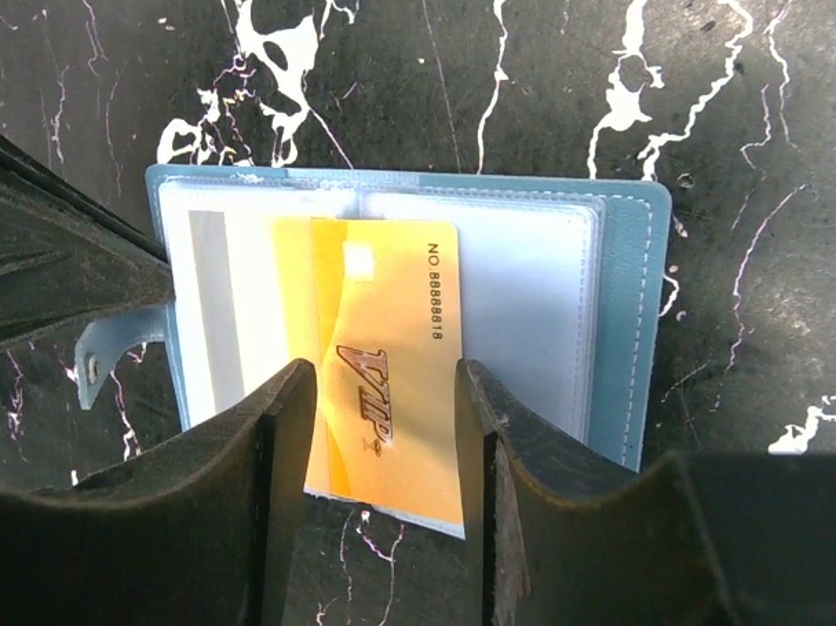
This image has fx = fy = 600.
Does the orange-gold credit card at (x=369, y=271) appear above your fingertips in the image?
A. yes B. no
A
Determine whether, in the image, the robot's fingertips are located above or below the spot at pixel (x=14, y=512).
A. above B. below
A
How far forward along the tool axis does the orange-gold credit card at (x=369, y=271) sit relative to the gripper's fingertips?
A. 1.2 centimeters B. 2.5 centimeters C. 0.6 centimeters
B
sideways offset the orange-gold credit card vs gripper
left: 0.3 centimeters
